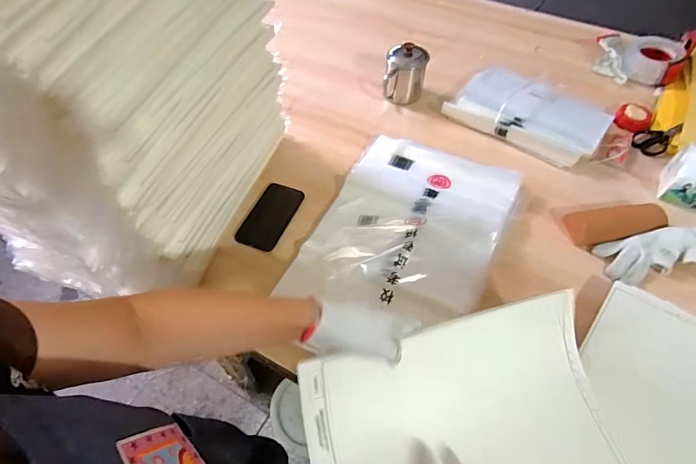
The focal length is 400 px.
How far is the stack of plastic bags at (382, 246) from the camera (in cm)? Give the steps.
Opposite edges: (300, 246), (478, 301)
Real span: about 32.6 cm
Span in the image = sqrt((478 - 300)^2 + (301 - 246)^2) = 186 px
Distance from the camera = focal length * real span / span in the image = 400 * 32.6 / 186 = 70.1 cm
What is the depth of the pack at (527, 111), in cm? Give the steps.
Opposite edges: (461, 87), (599, 148)
Real span: about 31.5 cm
Span in the image = sqrt((599 - 461)^2 + (148 - 87)^2) = 151 px
Distance from the camera = focal length * real span / span in the image = 400 * 31.5 / 151 = 83.4 cm
